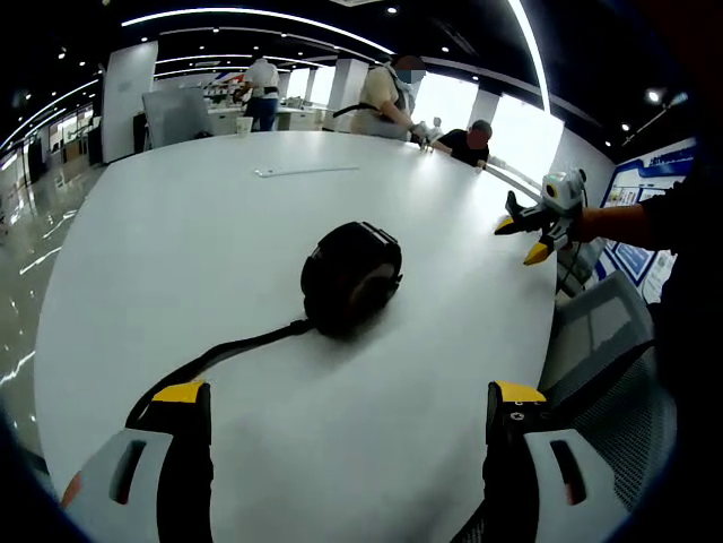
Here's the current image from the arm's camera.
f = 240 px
(1) what is distance of the spot at pixel (x=358, y=173) to the camera
Give it in centimetres.
Solution: 59.4 cm
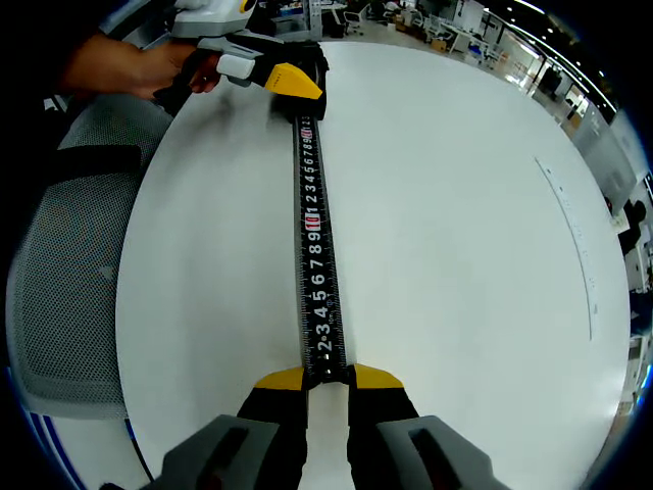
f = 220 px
(2) what is distance of the spot at pixel (x=328, y=441) to the camera
Give it in centimetres.
Solution: 11.6 cm
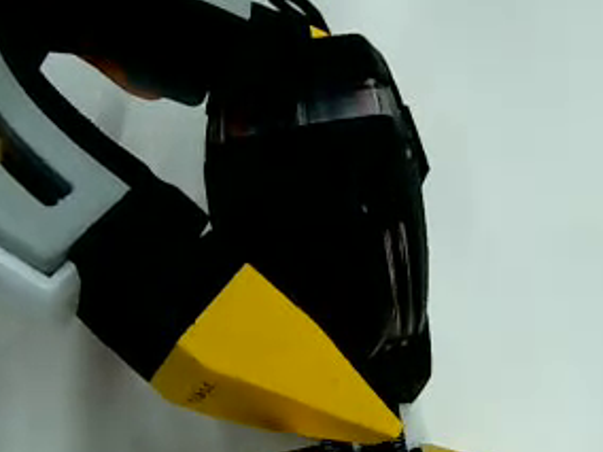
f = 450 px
(3) what is distance of the tape measure at (x=325, y=185) to the camera
Give it in centimetres.
Solution: 9.1 cm
